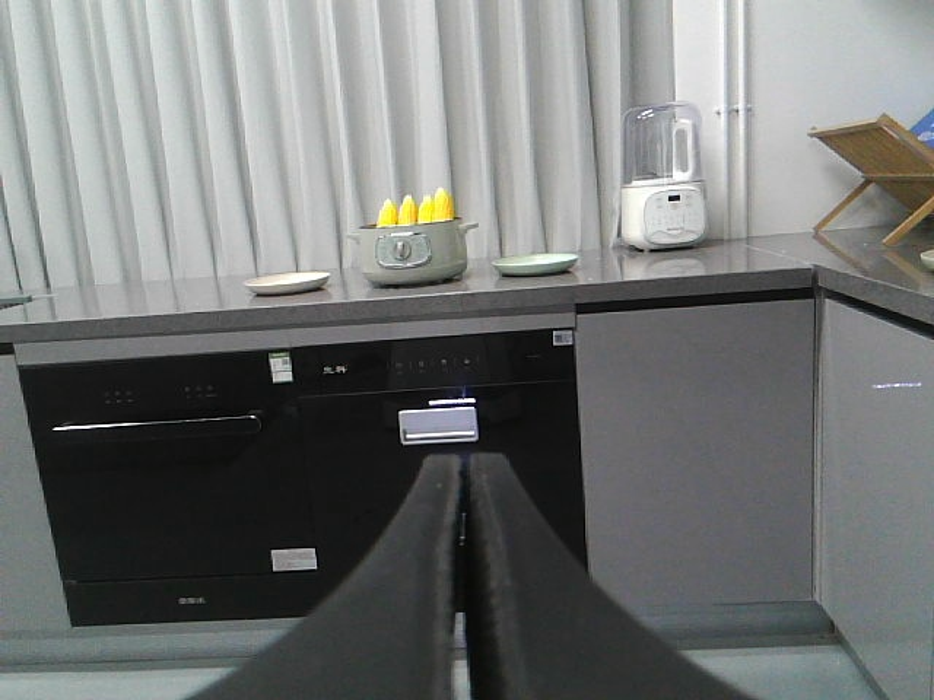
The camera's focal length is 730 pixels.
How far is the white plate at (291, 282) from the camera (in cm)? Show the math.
True span ≈ 17.7 cm
Edges: (247, 286), (327, 279)
Span in the image = √((327 - 247)² + (286 - 279)²) = 80 px
Depth = focal length · true span / span in the image = 730 · 17.7 / 80 = 161.5 cm
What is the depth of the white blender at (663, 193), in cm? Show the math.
True span ≈ 35.8 cm
Edges: (663, 104), (663, 247)
Span in the image = 247 - 104 = 143 px
Depth = focal length · true span / span in the image = 730 · 35.8 / 143 = 182.8 cm
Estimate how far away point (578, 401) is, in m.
1.497
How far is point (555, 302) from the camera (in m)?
1.448
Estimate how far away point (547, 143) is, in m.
2.018
